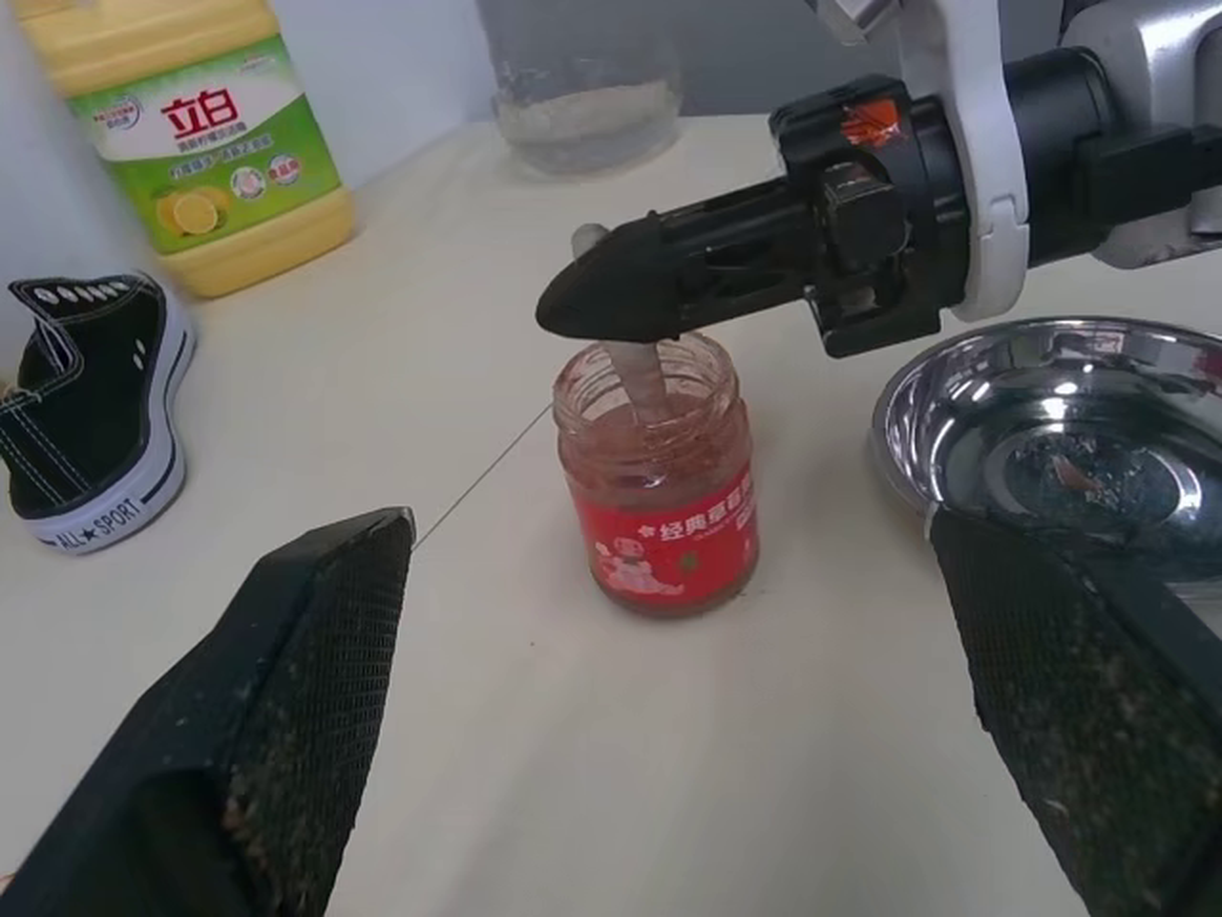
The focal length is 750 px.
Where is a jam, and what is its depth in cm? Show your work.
Position in the image: (659, 488)
Endpoints: (568, 486), (751, 468)
Size in pixels = sqrt((751 - 568)^2 + (486 - 468)^2) = 184 px
True size: about 5.3 cm
Distance = focal length * true size / size in pixels = 750 * 5.3 / 184 = 21.6 cm
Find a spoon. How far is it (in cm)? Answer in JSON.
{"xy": [640, 383], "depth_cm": 21.0}
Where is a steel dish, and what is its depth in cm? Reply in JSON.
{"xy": [1070, 409], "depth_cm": 26.4}
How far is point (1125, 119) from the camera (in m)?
0.157
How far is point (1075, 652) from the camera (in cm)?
7.0
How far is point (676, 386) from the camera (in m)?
0.214
